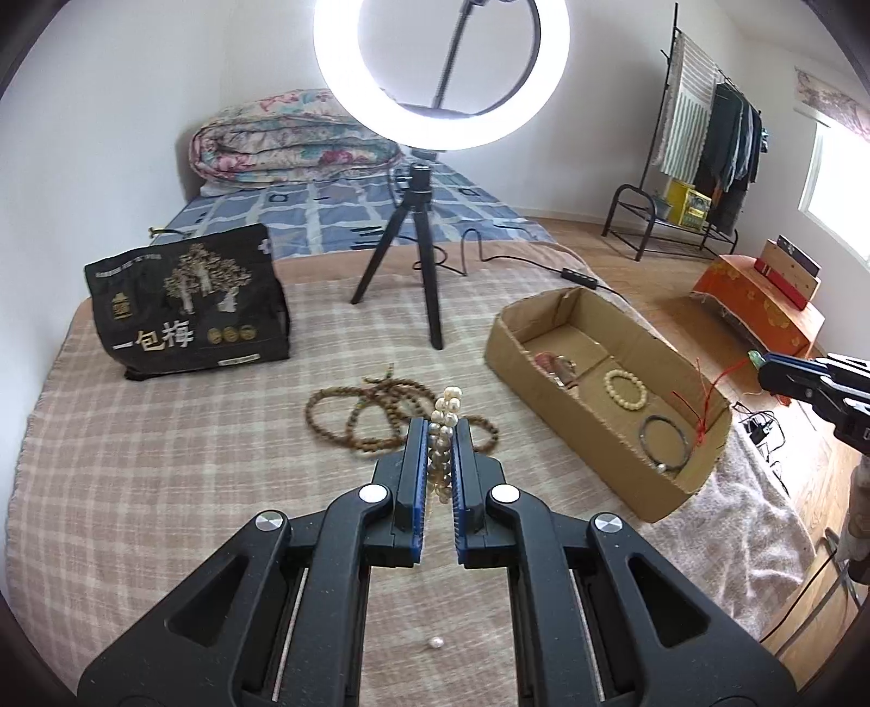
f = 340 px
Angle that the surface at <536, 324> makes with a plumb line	11°
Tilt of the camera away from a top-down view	49°
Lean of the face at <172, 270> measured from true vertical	3°
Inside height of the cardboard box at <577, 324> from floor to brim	0.057m
